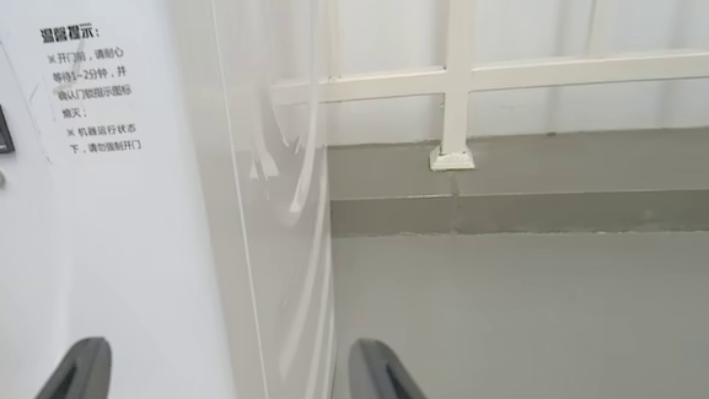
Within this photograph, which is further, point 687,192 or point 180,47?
point 687,192

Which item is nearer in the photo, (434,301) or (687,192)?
(434,301)

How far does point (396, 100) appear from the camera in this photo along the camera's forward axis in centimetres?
131.8

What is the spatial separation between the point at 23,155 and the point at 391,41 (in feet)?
3.554

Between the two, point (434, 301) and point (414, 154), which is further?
point (414, 154)

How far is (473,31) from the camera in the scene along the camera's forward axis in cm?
117.6

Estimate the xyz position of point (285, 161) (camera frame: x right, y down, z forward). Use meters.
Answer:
(-0.048, -0.026, 0.427)

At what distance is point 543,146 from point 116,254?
3.850ft

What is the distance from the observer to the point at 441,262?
107.6 centimetres

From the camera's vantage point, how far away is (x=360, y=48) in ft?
4.208

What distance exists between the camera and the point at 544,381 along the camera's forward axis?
0.802m

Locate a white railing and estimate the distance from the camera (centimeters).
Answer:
[462, 63], 120.3 centimeters

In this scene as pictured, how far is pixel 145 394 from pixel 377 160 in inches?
41.26

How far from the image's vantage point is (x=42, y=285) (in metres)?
0.276

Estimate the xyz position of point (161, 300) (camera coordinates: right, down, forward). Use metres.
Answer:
(-0.085, 0.043, 0.255)

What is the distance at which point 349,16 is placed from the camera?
1267 mm

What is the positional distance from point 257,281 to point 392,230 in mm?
857

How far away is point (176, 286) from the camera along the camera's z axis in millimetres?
251
